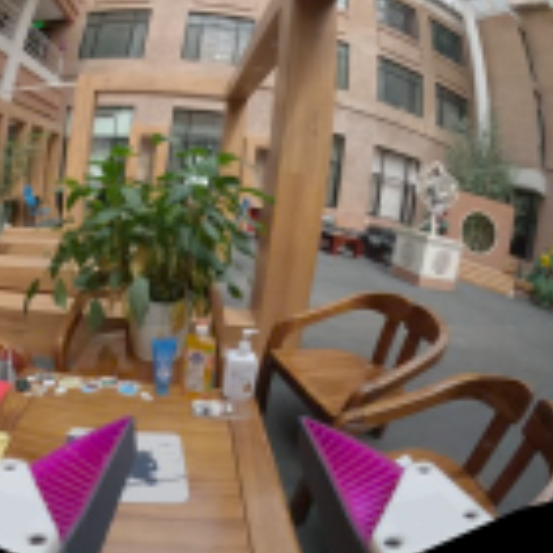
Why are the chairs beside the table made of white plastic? They aren't white plastic; they're brown wooden chairs with curved arms.
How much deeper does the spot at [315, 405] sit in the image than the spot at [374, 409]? approx. 0.30 m
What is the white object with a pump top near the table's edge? It's a white pump bottle.
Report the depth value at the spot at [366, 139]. approx. 8.29 m
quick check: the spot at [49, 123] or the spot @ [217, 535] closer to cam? the spot @ [217, 535]
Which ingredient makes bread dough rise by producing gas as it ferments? Yeast
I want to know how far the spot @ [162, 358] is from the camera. approx. 0.83 m
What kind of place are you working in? I'm at a wooden table in a paved courtyard surrounded by a multi-storey building.
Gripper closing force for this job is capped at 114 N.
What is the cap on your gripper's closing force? 114 N
